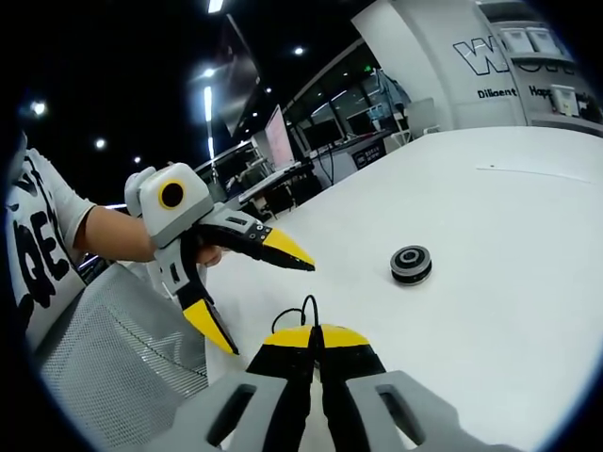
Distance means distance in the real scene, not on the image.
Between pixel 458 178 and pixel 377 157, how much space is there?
1.994 meters

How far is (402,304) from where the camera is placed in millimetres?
155

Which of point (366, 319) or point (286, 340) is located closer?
point (286, 340)

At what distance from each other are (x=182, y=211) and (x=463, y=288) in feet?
0.867

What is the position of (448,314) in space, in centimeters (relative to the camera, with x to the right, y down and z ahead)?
(11.0, 6.6, 11.9)

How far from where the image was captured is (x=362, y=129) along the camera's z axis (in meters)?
2.772

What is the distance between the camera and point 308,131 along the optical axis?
241.8cm

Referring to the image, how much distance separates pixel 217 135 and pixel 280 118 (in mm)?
4255

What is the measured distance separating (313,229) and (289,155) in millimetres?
416

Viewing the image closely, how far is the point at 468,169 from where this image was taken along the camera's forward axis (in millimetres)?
303

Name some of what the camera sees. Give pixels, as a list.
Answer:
- thin black rubber ring (303, 312)

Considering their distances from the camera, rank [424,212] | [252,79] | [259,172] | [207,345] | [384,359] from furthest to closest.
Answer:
[259,172]
[252,79]
[424,212]
[207,345]
[384,359]

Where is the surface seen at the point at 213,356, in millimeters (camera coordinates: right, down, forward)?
(-120, 155, 192)

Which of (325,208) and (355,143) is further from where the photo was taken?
(355,143)

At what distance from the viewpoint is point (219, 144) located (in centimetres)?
425.0

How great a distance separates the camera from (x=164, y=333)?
0.686 feet

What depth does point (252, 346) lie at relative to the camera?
0.189 meters

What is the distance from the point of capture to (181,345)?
8.46 inches
